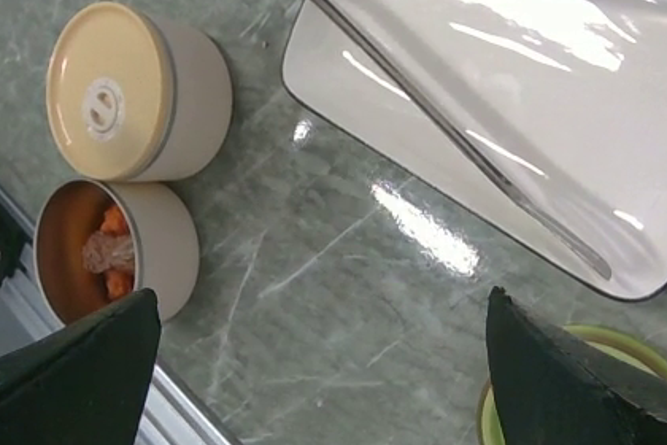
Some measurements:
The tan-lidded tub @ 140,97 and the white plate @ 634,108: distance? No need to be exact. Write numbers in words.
twenty-eight centimetres
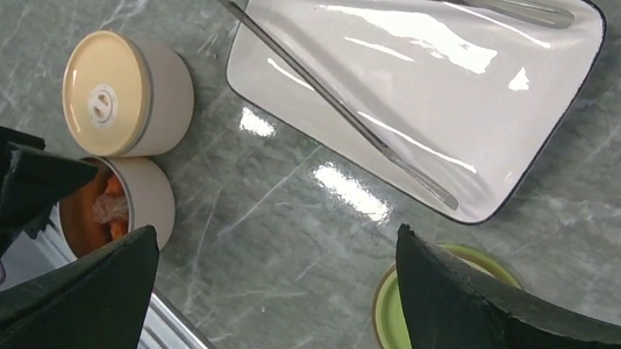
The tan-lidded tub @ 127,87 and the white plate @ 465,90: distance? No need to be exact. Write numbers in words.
twenty-eight centimetres
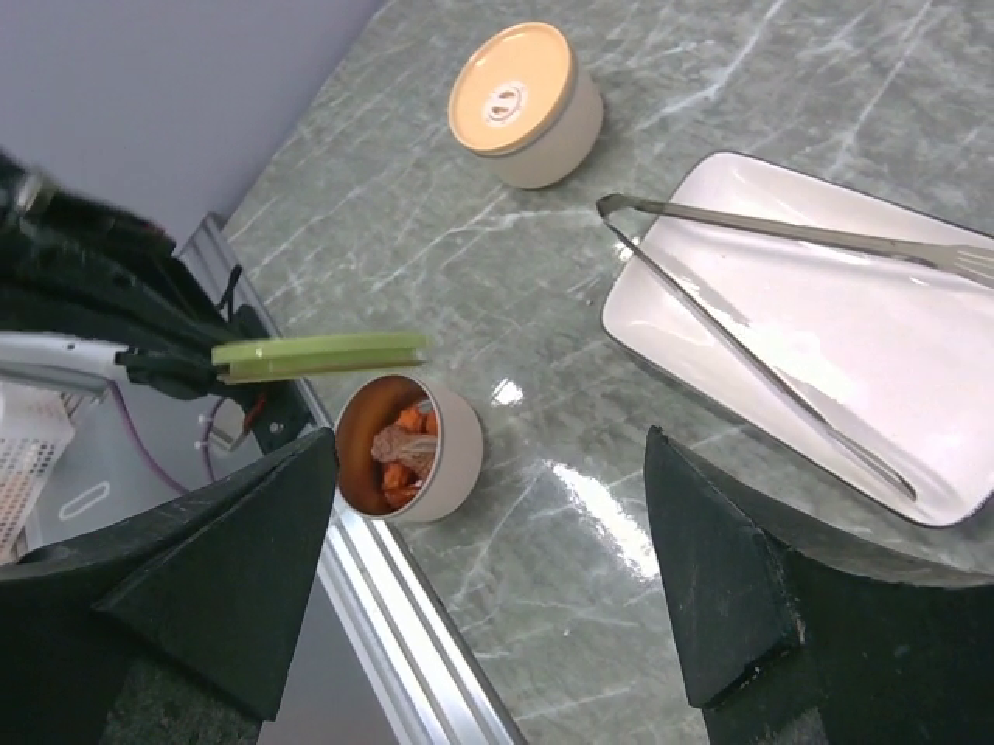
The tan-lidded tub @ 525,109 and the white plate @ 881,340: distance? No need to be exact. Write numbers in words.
thirty centimetres
